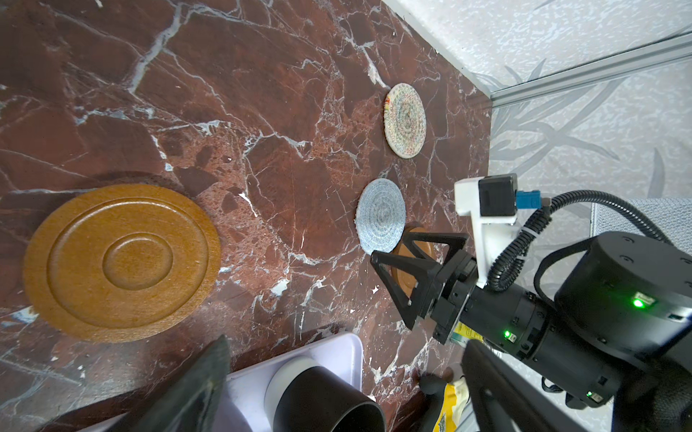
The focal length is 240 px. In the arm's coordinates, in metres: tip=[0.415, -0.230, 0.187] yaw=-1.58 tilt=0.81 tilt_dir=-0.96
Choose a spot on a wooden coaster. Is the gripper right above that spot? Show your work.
Wooden coaster: pixel (123, 257)
Going straight down, the gripper lands at: (222, 272)
Offset right in the picture: about -0.065 m
Offset up in the picture: about 0.020 m
Picture right, in the arm's axes = (cos(yaw), sin(yaw)) = (cos(-1.58), sin(-1.58)) = (-0.009, -1.000)
Picture up, in the arm's axes = (-sin(yaw), cos(yaw)) = (1.000, -0.009)
Move = offset right * picture right + offset up * picture up = -0.065 * (-0.009, -1.000) + 0.020 * (1.000, -0.009) = (0.021, 0.065) m
Goal = tip + move = (0.415, -0.230) + (0.021, 0.065) = (0.436, -0.165) m
Length of the move = sqrt(0.021^2 + 0.065^2) = 0.068 m
Lined up (within 0.02 m)? 0.068 >= 0.02, so no
